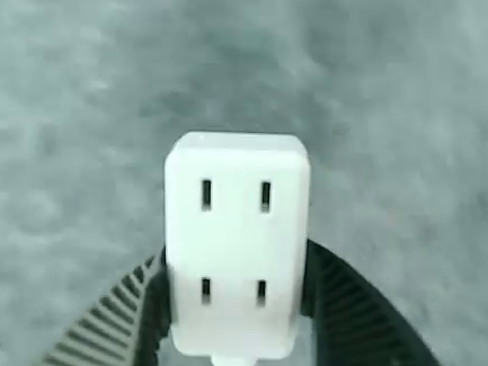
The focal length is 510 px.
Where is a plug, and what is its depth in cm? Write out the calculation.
Location: (236, 187)
Edges: (166, 252), (303, 252)
Span in pixels = 303 − 166 = 137 px
True span ≈ 2.9 cm
Distance = focal length × true span ÷ span in pixels = 510 × 2.9 ÷ 137 = 10.8 cm
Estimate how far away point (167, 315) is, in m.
0.111
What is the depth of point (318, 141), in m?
0.145
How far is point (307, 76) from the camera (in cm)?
13.8
